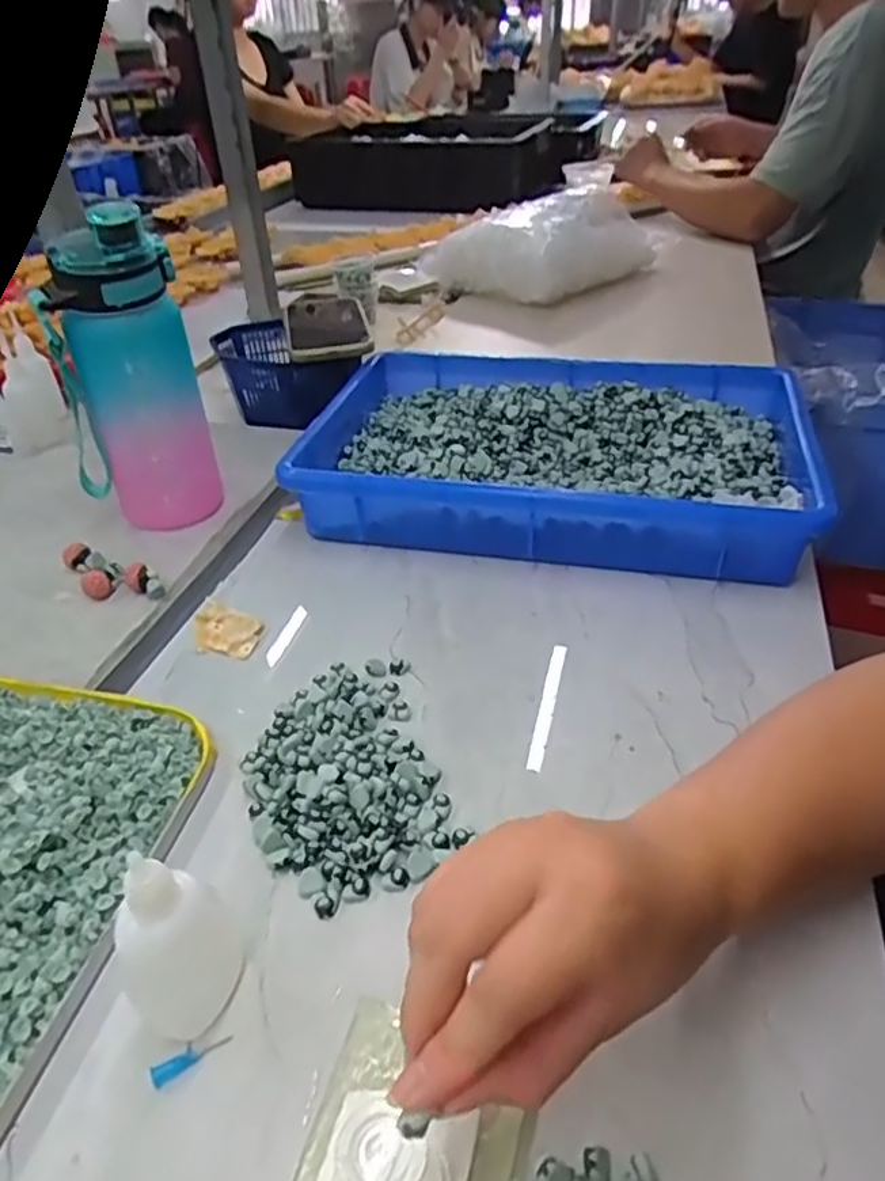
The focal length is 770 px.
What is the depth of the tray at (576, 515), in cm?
60.6
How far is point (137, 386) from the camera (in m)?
0.523
